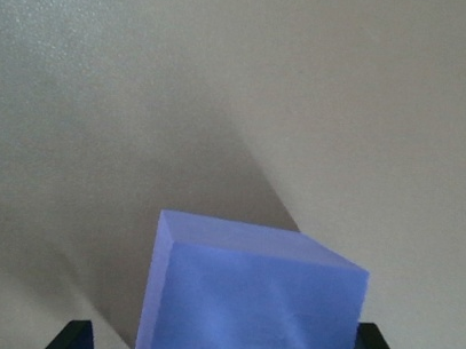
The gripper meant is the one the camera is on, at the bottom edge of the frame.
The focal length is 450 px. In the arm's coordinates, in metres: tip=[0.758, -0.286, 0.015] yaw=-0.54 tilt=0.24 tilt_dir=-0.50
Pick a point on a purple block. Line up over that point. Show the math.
Purple block: pixel (253, 307)
Where the gripper would land: (223, 347)
Error right in the picture ≈ 0.002 m
Error up in the picture ≈ 0.030 m
Picture right, in the arm's axes = (cos(yaw), sin(yaw)) = (cos(-0.54), sin(-0.54)) = (0.858, -0.514)
Picture up, in the arm's axes = (-sin(yaw), cos(yaw)) = (0.514, 0.858)
Move = error right × picture right + error up × picture up = 0.002 × (0.858, -0.514) + 0.030 × (0.514, 0.858) = (0.017, 0.025) m
Target = tip + move = (0.758, -0.286) + (0.017, 0.025) = (0.775, -0.261) m
Distance to move = √(0.017² + 0.025²) = 0.030 m
Lined up already (within 0.02 m)? 0.030 ≥ 0.02, so no
